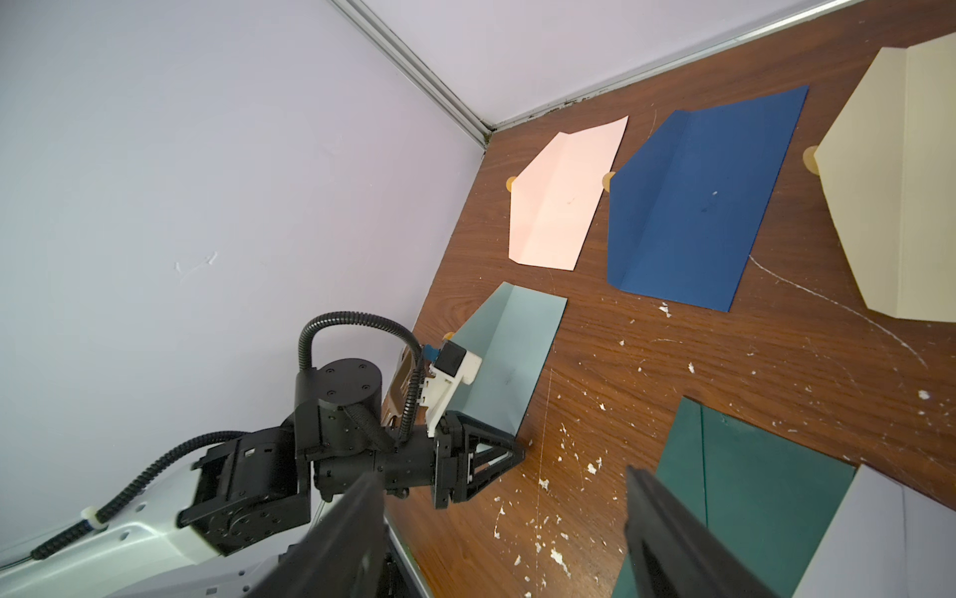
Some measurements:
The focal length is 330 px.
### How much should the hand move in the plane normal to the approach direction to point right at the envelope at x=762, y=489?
right by 20.4 cm and down by 14.6 cm

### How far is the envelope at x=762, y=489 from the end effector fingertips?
27.2 cm

